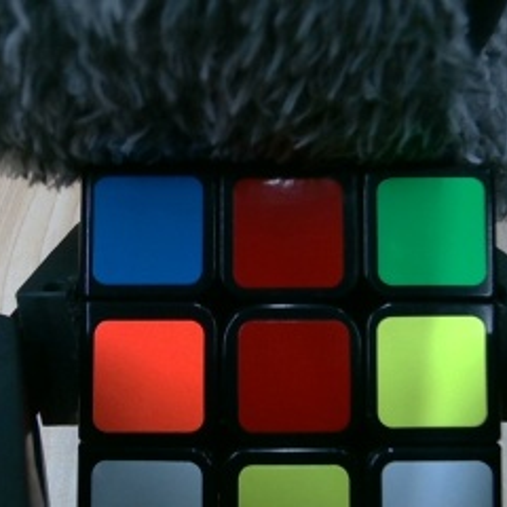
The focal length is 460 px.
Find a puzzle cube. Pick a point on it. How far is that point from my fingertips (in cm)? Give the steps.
Where the fingertips would meet: pixel (275, 261), depth ≈ 11.2 cm
Puzzle cube: pixel (292, 349), depth ≈ 7.0 cm
Ahead = object depth - fingertip depth = 7.0 - 11.2 = -4.2 cm
Right of the fingertips ≈ -0.1 cm
Down from the fingertips ≈ 1.3 cm
Total distance = √(ahead² + right² + down²) = √((-4.2)² + (-0.1)² + 1.3²) = 4.4 cm
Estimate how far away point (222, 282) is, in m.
0.071
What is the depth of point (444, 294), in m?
0.070
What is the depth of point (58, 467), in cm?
16.5
